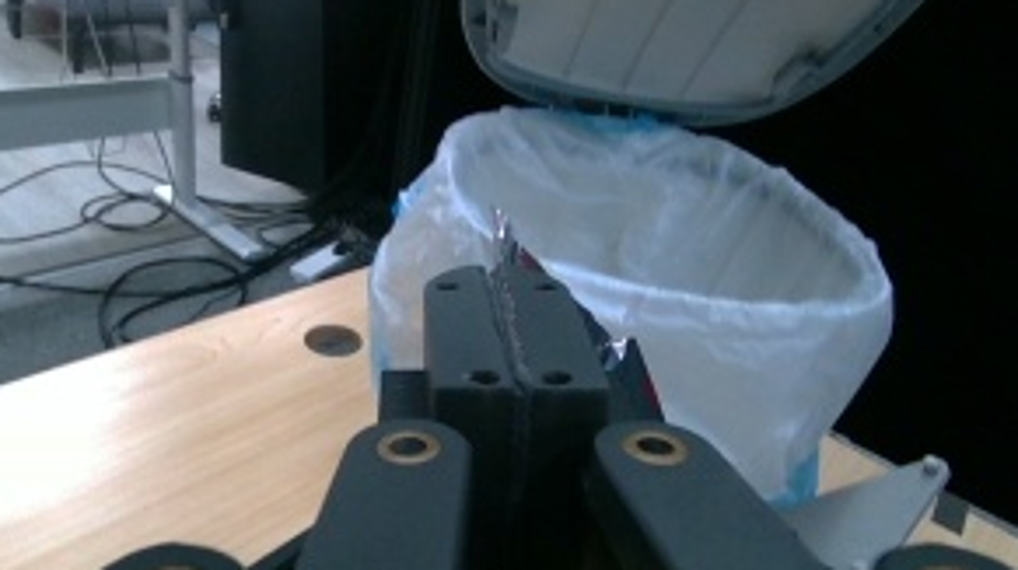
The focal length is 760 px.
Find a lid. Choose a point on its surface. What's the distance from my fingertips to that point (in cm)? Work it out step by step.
Where the fingertips would meet: at (474, 310), depth ≈ 10.8 cm
Lid: at (690, 22), depth ≈ 36.3 cm
Forward = object depth - fingertip depth = 36.3 - 10.8 = 25.5 cm
Right of the fingertips ≈ 11.5 cm
Down from the fingertips ≈ -15.0 cm
Straight-line distance = √(forward² + right² + down²) = √(25.5² + 11.5² + (-15.0)²) = 31.7 cm
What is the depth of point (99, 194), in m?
2.239
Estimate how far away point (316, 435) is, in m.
0.543
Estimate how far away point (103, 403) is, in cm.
53.7
